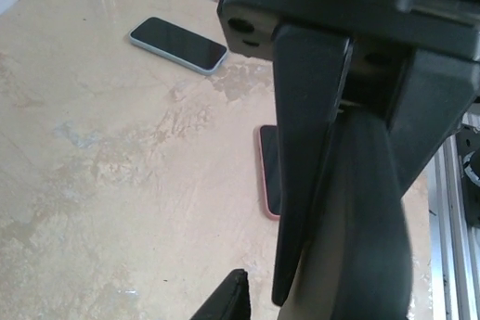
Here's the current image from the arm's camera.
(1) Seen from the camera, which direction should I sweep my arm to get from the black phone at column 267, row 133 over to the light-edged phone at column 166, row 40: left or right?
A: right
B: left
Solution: B
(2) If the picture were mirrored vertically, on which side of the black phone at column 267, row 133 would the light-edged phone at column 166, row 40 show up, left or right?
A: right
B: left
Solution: B
